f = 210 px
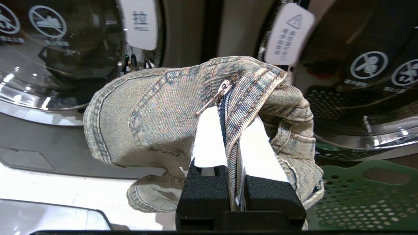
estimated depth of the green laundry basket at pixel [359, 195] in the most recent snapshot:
0.58 m.
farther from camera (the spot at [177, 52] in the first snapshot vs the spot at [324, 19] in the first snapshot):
The spot at [177, 52] in the first snapshot.
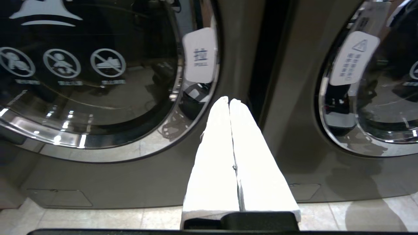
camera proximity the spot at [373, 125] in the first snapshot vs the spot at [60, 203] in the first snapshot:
The spot at [373, 125] in the first snapshot.
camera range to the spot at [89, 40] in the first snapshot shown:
0.39 m.
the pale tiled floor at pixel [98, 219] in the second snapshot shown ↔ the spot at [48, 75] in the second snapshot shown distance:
0.54 m.
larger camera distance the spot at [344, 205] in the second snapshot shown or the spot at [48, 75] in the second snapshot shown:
The spot at [344, 205] in the second snapshot shown.
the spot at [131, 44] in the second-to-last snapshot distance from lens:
0.37 m.
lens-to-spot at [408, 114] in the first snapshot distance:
0.44 m.
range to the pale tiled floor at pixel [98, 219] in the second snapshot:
0.72 m.
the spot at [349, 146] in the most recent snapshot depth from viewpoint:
0.52 m.
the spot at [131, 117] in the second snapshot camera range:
0.45 m.
